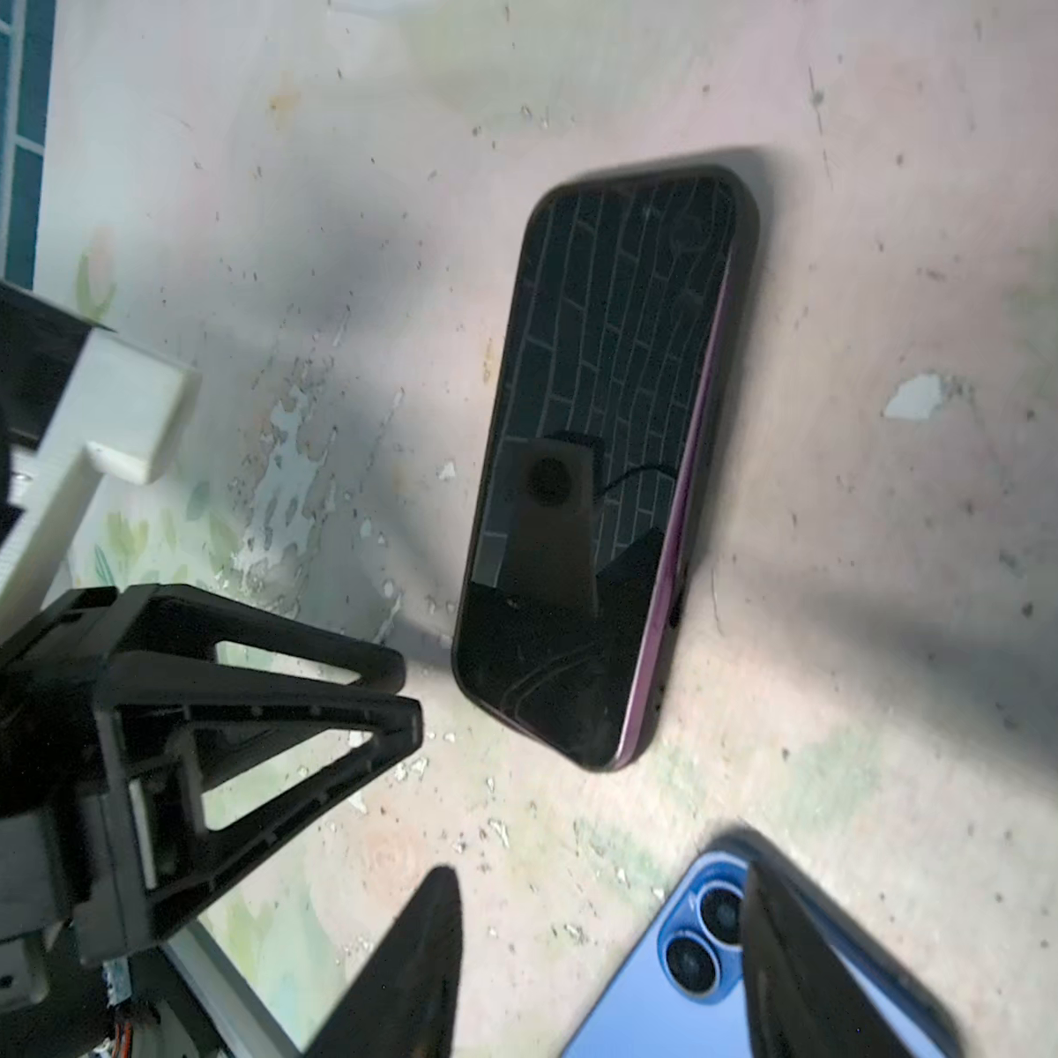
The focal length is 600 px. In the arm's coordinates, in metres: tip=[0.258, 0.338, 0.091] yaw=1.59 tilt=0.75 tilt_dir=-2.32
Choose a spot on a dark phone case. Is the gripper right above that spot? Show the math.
Dark phone case: at (643, 707)
Where the gripper would land: (743, 763)
Gap right in the picture ≈ -0.024 m
Gap up in the picture ≈ 0.012 m
Picture right, in the arm's axes = (cos(yaw), sin(yaw)) = (cos(1.59), sin(1.59)) = (-0.019, 1.000)
Picture up, in the arm's axes = (-sin(yaw), cos(yaw)) = (-1.000, -0.019)
Move = gap right × picture right + gap up × picture up = -0.024 × (-0.019, 1.000) + 0.012 × (-1.000, -0.019) = (-0.012, -0.024) m
Target = tip + move = (0.258, 0.338) + (-0.012, -0.024) = (0.246, 0.314) m
Length of the move = √((-0.012)² + (-0.024)²) = 0.027 m
Lined up (within 0.02 m)? 0.027 ≥ 0.02, so no
